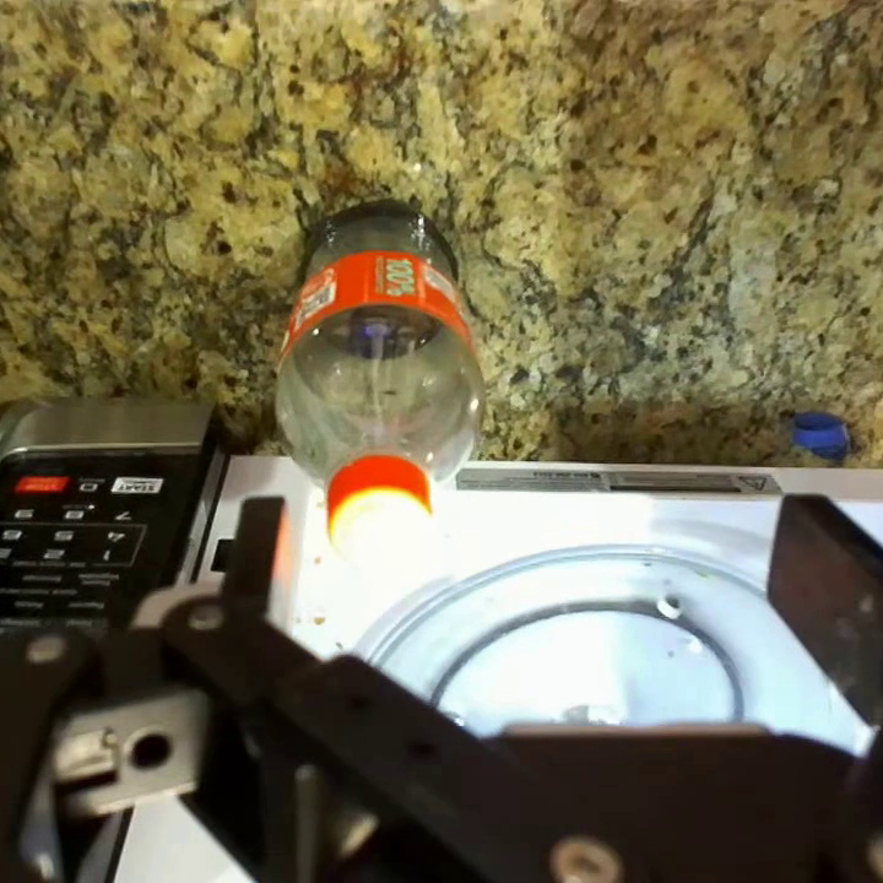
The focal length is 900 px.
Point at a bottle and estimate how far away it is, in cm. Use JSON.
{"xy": [377, 369], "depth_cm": 28.3}
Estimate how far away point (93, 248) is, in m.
0.430
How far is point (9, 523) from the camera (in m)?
0.351
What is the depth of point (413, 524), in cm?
24.0
